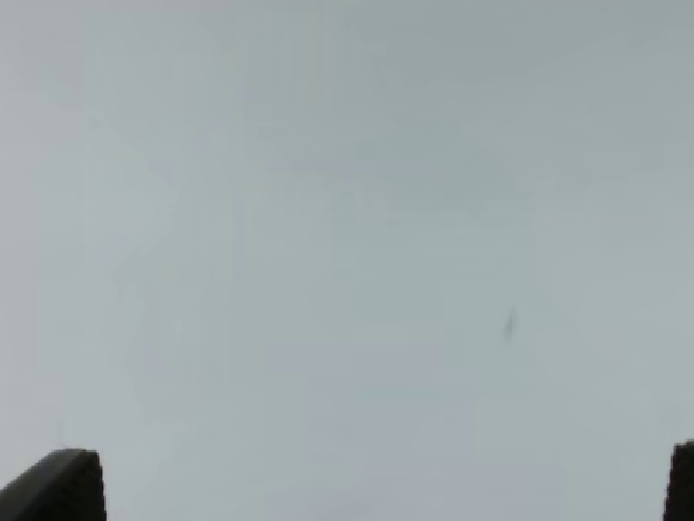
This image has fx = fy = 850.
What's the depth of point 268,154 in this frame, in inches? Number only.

12.1

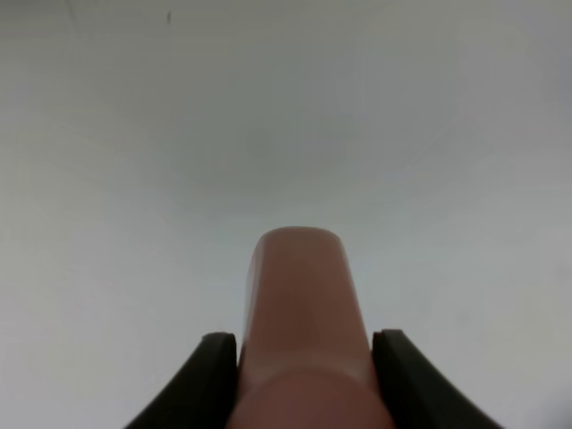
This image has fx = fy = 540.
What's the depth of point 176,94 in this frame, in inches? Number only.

8.5

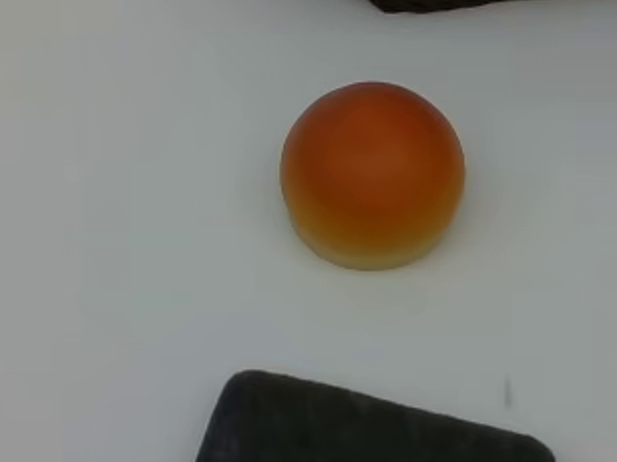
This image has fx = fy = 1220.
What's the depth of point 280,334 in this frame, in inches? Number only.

13.6

